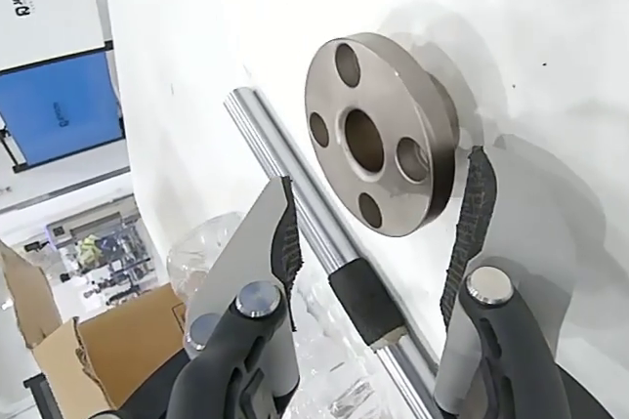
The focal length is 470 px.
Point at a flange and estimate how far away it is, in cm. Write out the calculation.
Location: (383, 134)
Edge pixels: (353, 35), (418, 230)
Apparent size = sqrt((418 - 353)^2 + (230 - 35)^2) = 206 px
Physical size ≈ 5.1 cm
Distance = focal length * physical size / apparent size = 470 * 5.1 / 206 = 11.6 cm
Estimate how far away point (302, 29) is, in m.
0.174
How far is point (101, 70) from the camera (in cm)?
385.3
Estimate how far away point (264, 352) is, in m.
0.079
